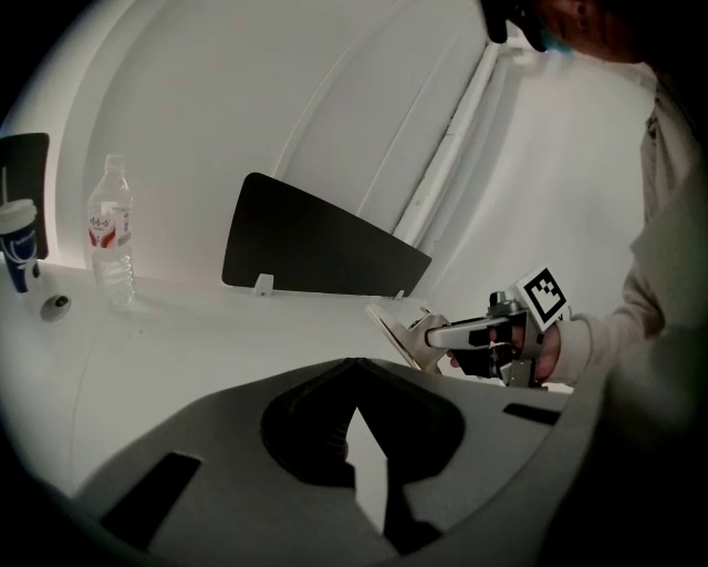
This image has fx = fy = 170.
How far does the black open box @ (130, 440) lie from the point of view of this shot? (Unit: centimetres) black open box not found
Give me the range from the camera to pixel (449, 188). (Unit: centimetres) 70.1
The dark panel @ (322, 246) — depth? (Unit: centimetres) 43.3
